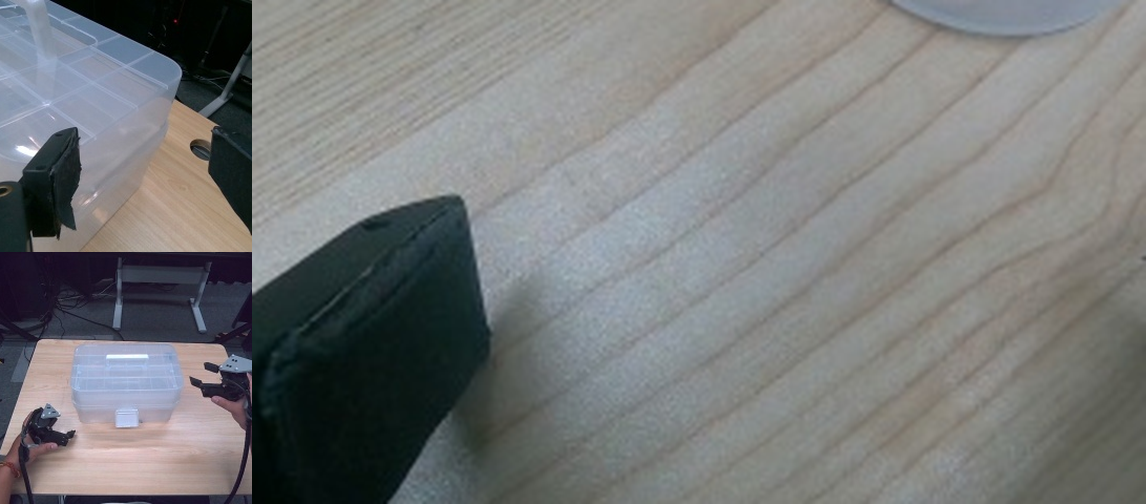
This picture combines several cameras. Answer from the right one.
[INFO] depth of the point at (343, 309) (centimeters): 7
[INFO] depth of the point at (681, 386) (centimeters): 10
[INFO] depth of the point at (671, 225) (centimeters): 10
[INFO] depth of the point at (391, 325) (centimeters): 7
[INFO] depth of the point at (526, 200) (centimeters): 11
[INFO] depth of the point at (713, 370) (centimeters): 10
